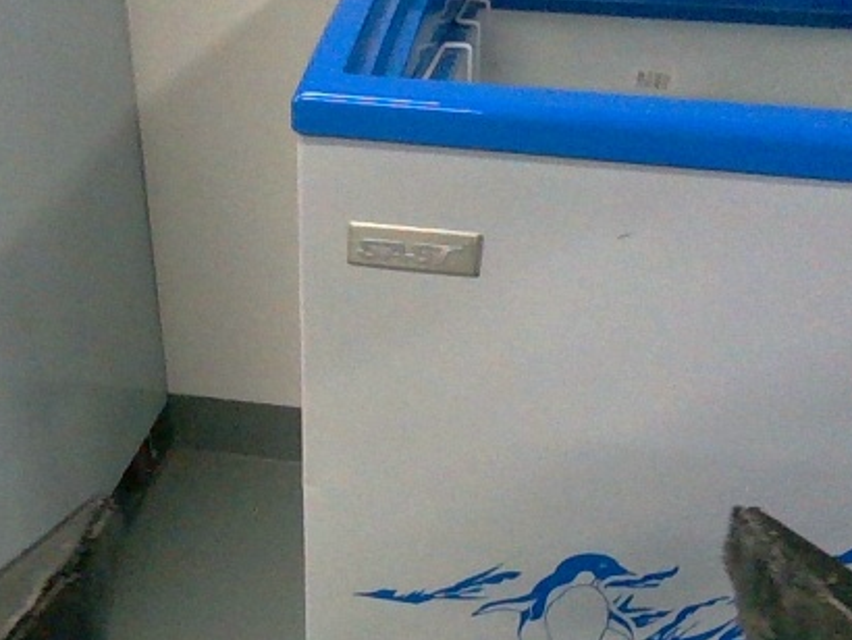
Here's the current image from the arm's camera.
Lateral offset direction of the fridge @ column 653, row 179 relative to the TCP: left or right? right
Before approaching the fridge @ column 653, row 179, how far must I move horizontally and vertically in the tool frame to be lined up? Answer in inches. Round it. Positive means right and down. (5, 2)
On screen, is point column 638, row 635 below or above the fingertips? below
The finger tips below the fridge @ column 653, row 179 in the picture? yes
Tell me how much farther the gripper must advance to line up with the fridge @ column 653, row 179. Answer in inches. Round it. 12
